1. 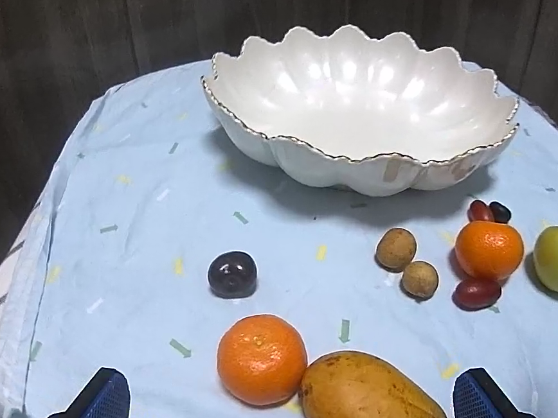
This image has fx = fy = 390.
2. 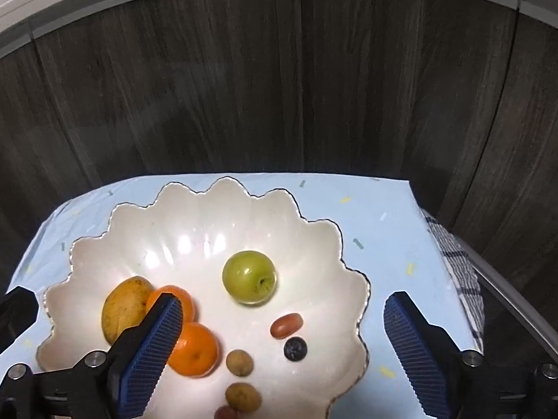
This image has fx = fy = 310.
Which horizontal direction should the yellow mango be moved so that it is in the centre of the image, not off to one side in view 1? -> Left
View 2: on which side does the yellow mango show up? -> Left
